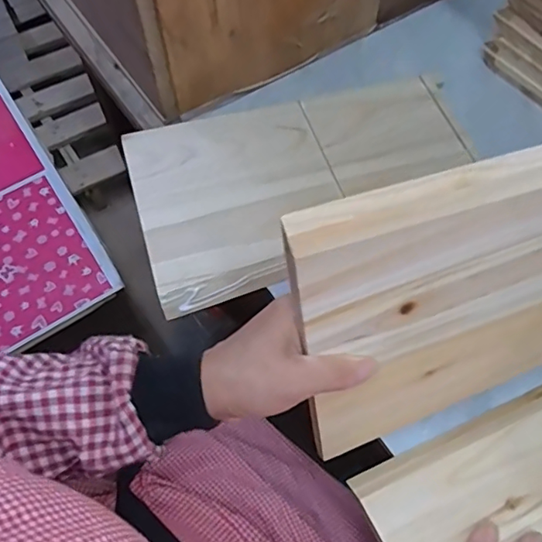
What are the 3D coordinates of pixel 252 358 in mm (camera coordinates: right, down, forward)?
(-12, 54, 331)

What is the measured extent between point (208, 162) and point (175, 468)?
0.311 m

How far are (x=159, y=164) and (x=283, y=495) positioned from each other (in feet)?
1.179

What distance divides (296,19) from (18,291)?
0.573 meters

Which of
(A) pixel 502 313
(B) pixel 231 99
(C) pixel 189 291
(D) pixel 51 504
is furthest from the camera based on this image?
(B) pixel 231 99

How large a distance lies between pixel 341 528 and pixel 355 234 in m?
0.384

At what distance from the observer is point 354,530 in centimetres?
55.5

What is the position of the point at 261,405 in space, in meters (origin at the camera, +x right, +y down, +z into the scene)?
(-0.006, 0.084, 0.334)

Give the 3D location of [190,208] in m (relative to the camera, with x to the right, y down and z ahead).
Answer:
(-0.082, -0.063, 0.542)

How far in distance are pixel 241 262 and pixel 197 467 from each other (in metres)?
0.205

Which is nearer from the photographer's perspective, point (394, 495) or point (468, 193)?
point (468, 193)

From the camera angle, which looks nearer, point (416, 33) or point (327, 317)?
point (327, 317)

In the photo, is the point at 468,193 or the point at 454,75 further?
the point at 454,75

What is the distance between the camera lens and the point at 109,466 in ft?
1.078

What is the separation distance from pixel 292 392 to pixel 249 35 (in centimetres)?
42.2

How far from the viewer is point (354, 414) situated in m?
0.396

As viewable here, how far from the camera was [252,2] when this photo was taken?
0.554 meters

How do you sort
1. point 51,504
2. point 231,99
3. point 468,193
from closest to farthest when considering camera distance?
point 51,504 → point 468,193 → point 231,99

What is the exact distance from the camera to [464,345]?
1.282 ft

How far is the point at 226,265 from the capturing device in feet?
1.676

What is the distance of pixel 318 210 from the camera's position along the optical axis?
29.5 cm

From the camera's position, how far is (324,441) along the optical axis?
40.6 cm

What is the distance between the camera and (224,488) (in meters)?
0.517
